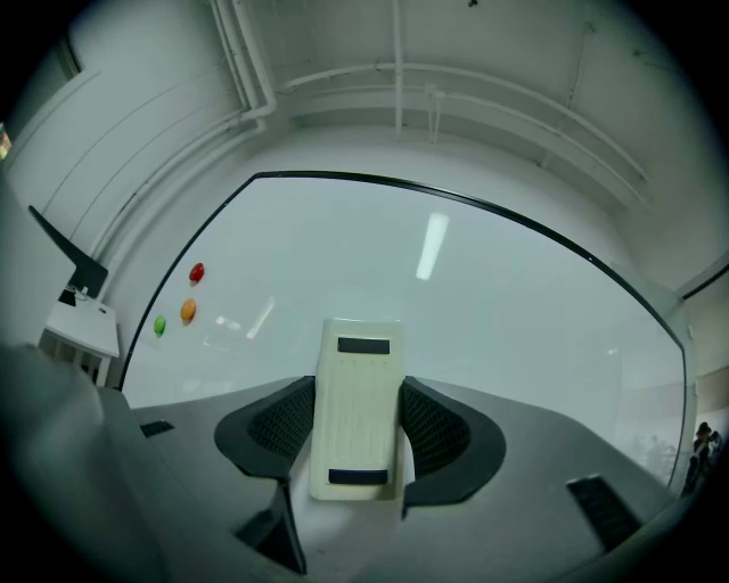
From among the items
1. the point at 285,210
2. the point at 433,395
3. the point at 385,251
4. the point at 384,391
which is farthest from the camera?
the point at 285,210

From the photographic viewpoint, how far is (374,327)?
0.102 metres

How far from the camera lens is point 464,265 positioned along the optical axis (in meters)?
0.151

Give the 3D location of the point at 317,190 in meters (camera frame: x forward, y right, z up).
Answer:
(0.236, -0.070, 0.156)

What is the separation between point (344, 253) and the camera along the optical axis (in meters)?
0.174

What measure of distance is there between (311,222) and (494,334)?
0.229m

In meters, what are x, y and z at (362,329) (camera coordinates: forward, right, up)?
(0.101, 0.000, -0.022)

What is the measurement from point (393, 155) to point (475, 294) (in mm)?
1249

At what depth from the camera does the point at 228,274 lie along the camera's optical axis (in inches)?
7.30

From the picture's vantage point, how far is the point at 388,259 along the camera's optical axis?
0.164m

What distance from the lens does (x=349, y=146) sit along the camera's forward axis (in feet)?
3.595

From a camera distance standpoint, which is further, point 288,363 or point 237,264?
point 237,264

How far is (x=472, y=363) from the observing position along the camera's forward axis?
11.3 centimetres

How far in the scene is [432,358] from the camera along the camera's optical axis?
120mm

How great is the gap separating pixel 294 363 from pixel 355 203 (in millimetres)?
199

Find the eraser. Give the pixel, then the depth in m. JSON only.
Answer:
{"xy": [357, 410], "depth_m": 0.085}

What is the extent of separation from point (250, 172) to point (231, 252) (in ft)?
5.074

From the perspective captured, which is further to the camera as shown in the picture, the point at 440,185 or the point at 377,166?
the point at 377,166
